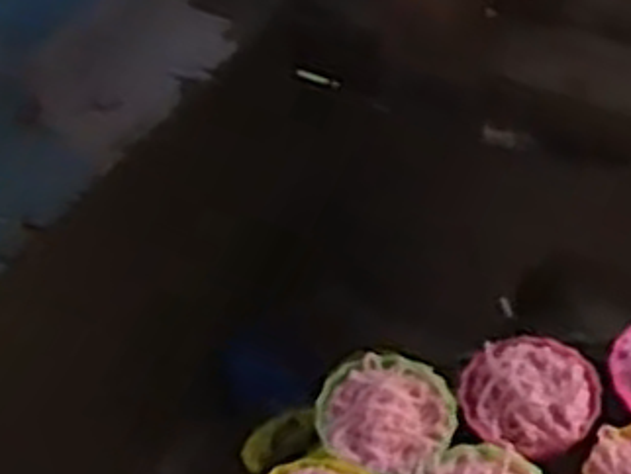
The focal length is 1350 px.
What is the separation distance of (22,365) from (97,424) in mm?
93

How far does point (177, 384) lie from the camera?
2.763 ft

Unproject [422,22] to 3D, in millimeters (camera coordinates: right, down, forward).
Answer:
(71, -143, 899)

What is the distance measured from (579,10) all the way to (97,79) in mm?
378

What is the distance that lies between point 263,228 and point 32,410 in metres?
0.219

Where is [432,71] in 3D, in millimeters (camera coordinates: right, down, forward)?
(79, -112, 912)

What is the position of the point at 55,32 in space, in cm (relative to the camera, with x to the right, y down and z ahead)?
(-15.1, -11.9, 79.4)

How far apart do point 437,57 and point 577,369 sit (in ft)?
1.153

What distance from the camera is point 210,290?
0.867 metres

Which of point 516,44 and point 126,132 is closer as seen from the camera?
point 126,132

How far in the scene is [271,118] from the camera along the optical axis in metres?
0.871

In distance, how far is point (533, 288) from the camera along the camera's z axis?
0.879 meters

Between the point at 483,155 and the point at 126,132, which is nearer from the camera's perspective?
the point at 126,132

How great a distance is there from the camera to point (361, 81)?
2.949 feet

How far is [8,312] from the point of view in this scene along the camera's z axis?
0.672 meters

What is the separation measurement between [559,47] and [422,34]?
0.104 m

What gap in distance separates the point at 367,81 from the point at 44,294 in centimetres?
29.8

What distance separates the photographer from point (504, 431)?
23.38 inches

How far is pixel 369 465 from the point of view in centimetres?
58.5

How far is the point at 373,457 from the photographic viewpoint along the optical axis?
587 mm
